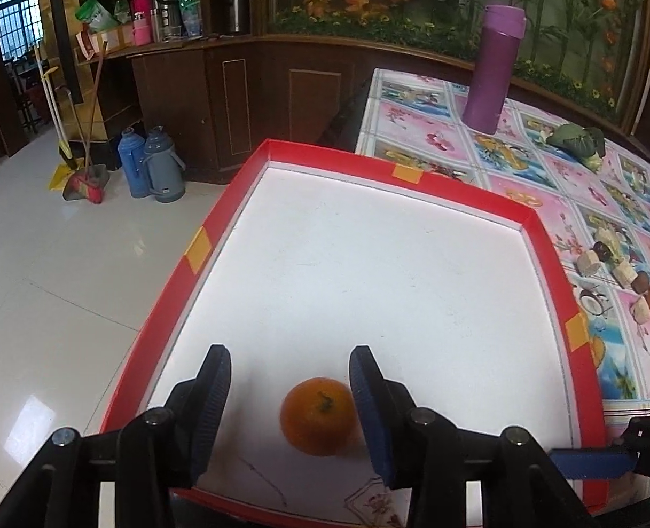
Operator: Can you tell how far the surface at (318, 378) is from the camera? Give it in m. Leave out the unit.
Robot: 0.135
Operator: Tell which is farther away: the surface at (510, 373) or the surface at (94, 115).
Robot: surface at (94, 115)
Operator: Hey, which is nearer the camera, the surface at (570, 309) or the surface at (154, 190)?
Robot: surface at (570, 309)
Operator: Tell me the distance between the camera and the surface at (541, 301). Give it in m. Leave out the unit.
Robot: 0.221
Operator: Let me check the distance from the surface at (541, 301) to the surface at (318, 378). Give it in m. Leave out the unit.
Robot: 0.197
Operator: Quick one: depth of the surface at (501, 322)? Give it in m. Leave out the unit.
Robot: 0.201
